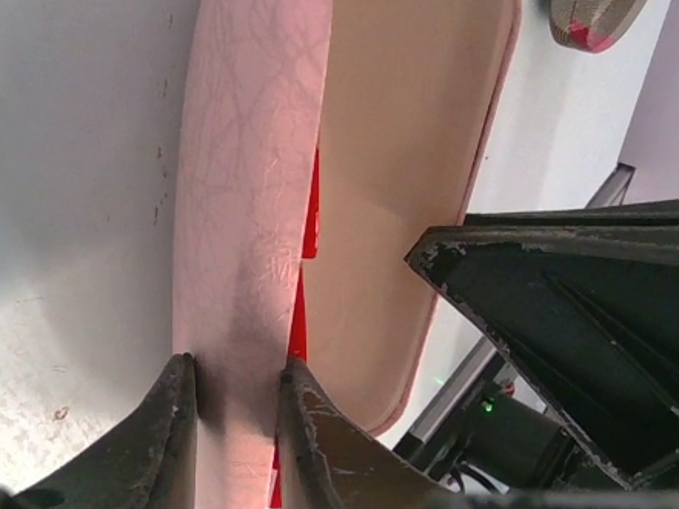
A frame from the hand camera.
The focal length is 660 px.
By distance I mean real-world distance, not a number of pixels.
[INFO] straight-line distance the point at (482, 20) to the point at (111, 33): 88 millimetres
[INFO] the point at (627, 283) depth estimate: 168 millimetres
[INFO] front-most of the point at (644, 97), the point at (97, 189): the point at (97, 189)
[INFO] the point at (482, 20) observed depth: 166 millimetres
